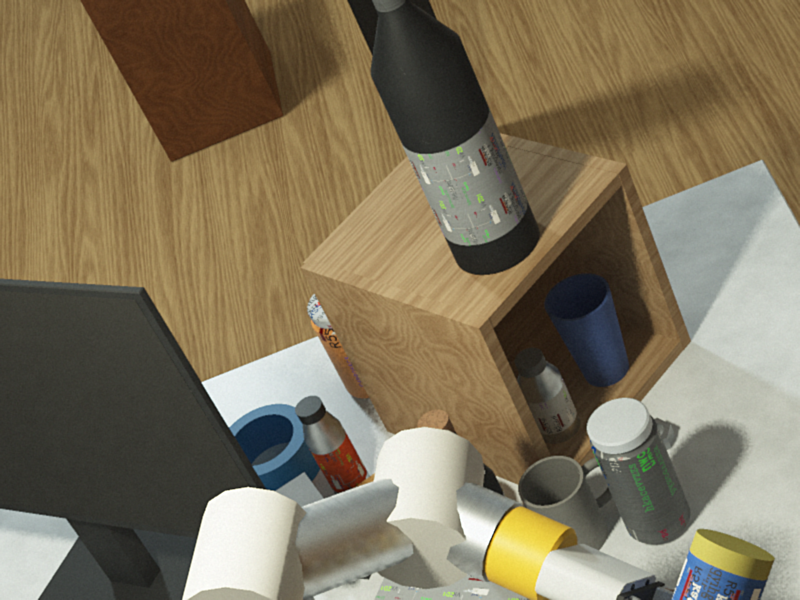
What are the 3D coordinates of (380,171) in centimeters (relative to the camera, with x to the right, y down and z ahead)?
(-3.9, -25.4, 374.9)

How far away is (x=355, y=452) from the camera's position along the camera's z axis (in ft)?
6.615

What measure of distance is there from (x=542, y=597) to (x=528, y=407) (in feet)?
1.512

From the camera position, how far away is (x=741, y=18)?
12.103 ft

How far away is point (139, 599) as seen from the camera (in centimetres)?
202.9

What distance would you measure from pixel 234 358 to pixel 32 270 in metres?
0.667

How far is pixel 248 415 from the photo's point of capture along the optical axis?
6.972ft

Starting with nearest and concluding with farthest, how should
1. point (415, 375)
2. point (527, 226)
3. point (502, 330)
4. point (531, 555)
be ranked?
point (531, 555) → point (527, 226) → point (415, 375) → point (502, 330)

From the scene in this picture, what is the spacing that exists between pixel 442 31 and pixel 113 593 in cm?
74.9

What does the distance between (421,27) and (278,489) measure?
1.901 feet

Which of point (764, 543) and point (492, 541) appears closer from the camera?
point (492, 541)

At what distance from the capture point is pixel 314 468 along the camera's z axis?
2.081 meters

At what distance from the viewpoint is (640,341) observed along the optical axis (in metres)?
2.035

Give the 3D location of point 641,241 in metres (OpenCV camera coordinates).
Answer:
(0.246, -0.060, 1.927)

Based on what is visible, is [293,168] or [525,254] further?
[293,168]

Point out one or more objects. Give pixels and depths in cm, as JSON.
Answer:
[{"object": "cup", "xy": [589, 327], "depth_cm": 193.7}, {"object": "jar", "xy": [638, 471], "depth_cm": 176.9}]

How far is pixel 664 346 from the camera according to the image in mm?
2017

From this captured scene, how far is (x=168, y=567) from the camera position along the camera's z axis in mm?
2049
